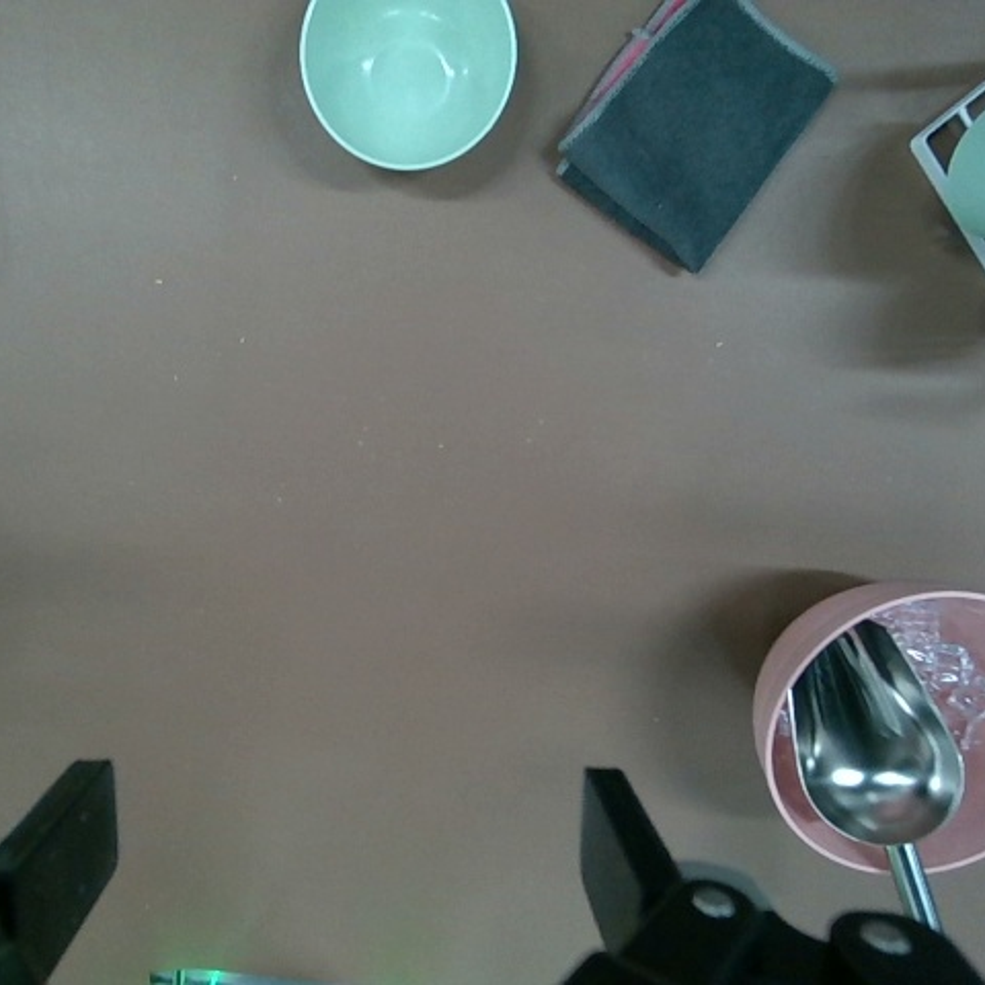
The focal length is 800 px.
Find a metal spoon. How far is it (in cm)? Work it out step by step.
Pixel: (879, 754)
Opposite edges: (827, 820), (955, 742)
Size in pixels = √((955 − 827)² + (820 − 742)²) = 150 px
Actual size ≈ 9.6 cm
Distance = focal length × actual size / size in pixels = 800 × 9.6 / 150 = 51.2 cm
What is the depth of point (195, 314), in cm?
52.8
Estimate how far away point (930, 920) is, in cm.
50.7
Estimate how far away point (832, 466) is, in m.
0.549
